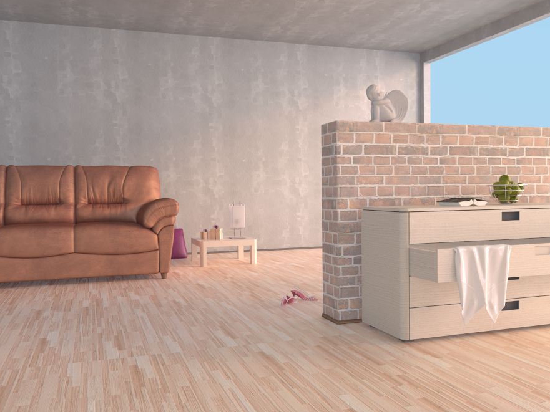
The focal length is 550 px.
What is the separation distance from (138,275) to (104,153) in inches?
73.1

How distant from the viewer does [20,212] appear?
4675 millimetres

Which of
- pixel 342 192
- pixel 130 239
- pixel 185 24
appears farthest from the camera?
pixel 185 24

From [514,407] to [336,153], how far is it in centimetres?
150

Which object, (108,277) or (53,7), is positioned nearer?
(108,277)

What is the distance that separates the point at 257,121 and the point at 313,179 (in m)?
0.98

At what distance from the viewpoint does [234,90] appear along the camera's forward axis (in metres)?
6.41

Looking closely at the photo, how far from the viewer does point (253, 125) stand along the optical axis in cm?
650

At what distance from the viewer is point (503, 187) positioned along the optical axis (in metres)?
2.86

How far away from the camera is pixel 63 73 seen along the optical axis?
5.83 metres

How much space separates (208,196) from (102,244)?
2166 millimetres

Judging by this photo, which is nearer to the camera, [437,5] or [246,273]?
[246,273]

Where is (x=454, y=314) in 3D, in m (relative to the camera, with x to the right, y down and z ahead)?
(0.83, 0.50, 2.55)

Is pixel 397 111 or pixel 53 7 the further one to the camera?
pixel 53 7

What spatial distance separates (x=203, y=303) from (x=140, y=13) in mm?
3326

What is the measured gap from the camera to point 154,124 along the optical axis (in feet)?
20.1

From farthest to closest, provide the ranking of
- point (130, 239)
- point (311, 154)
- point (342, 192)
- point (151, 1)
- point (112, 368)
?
point (311, 154) → point (151, 1) → point (130, 239) → point (342, 192) → point (112, 368)

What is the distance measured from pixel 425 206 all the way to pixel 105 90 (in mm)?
4326

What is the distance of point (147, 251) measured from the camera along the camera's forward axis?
14.5ft

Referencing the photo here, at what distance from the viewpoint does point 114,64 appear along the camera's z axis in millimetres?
5991

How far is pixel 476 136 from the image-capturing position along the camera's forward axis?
312 cm

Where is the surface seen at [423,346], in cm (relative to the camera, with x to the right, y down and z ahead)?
(66, 62, 243)

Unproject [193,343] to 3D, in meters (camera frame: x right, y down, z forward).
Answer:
(-0.37, 0.63, 2.54)
